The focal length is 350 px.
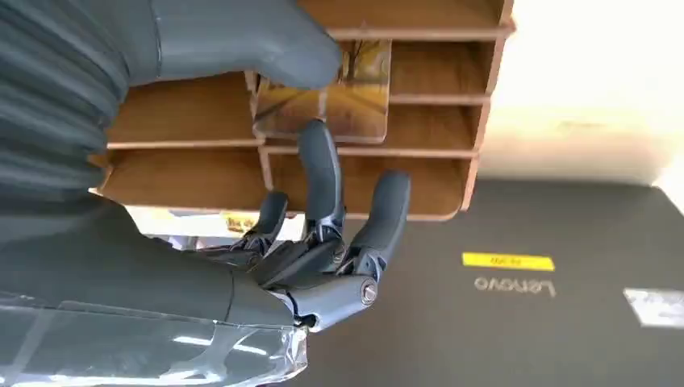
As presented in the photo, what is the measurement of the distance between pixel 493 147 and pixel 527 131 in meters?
0.03

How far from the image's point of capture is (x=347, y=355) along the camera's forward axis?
24.8 centimetres

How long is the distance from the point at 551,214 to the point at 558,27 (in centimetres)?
18.1

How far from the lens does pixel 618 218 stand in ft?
1.08

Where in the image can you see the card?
(335, 100)

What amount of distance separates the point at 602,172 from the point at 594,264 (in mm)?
118

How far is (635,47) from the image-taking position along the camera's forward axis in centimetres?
23.1

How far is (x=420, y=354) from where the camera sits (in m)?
0.25

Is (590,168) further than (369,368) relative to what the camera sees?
Yes

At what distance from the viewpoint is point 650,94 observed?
0.27 m

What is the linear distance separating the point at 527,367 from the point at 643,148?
0.24 metres

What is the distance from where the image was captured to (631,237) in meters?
0.31

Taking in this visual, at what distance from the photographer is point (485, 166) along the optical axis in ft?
1.19

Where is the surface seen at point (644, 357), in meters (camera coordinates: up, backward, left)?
(-0.111, -0.238, -0.208)

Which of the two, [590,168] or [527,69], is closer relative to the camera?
[527,69]

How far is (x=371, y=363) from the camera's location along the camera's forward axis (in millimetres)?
244

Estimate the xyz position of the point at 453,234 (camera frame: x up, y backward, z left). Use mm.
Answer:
(-35, -324, -103)
